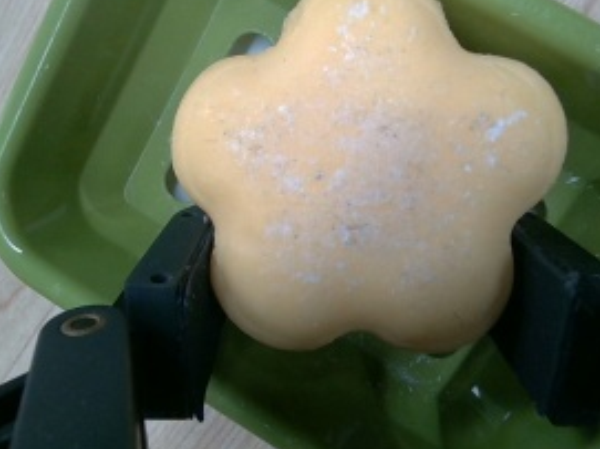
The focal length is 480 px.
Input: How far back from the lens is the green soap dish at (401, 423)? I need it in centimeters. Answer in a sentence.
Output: The distance between the lens and the green soap dish at (401, 423) is 10.1 cm.
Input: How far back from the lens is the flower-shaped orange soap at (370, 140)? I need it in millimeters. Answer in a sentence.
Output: The z-distance from the camera to the flower-shaped orange soap at (370, 140) is 61 mm.
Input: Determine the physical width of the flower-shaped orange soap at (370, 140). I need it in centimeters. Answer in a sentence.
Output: The real width of the flower-shaped orange soap at (370, 140) is roughly 5.3 cm.
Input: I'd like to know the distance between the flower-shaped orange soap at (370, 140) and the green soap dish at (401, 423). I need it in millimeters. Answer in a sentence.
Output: The real-world distance between the flower-shaped orange soap at (370, 140) and the green soap dish at (401, 423) is approximately 67 mm.
